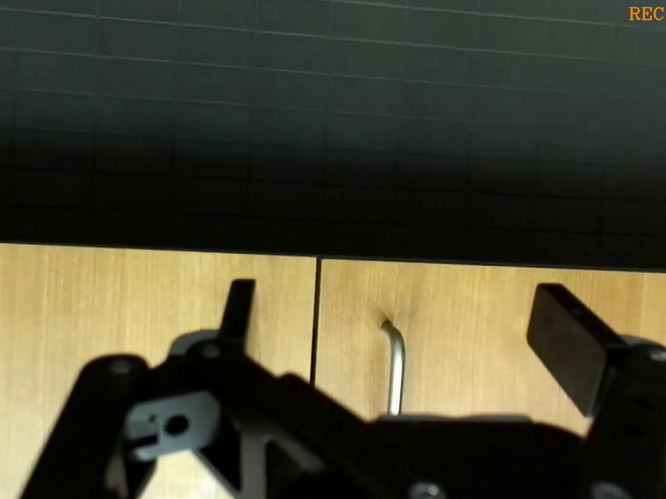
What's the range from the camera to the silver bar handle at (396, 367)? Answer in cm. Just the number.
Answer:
36.1
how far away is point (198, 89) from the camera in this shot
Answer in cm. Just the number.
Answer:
67.1
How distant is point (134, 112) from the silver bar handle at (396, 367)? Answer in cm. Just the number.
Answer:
50.2
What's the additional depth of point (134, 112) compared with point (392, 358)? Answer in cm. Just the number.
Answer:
29.6
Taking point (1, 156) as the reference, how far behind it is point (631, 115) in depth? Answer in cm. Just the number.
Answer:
15.2
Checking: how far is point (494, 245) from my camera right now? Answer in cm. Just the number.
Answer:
76.0
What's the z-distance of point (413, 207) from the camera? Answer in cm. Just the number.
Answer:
73.5
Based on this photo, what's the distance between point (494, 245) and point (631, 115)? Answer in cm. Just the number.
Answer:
28.4
